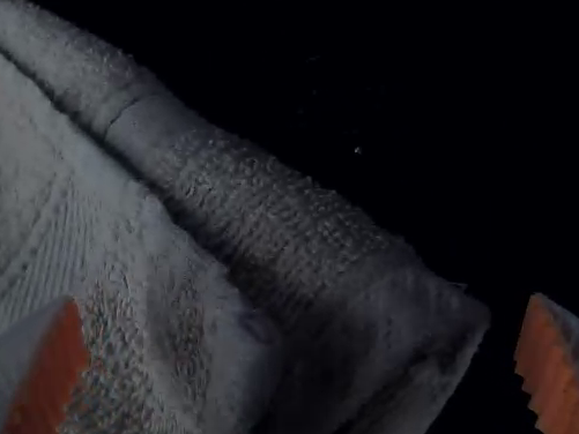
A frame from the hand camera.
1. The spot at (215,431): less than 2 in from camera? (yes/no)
no
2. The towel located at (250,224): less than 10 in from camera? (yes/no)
yes
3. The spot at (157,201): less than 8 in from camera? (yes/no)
yes
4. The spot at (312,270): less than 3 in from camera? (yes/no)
no
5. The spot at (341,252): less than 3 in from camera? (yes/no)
no
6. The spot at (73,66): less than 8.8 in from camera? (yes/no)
yes
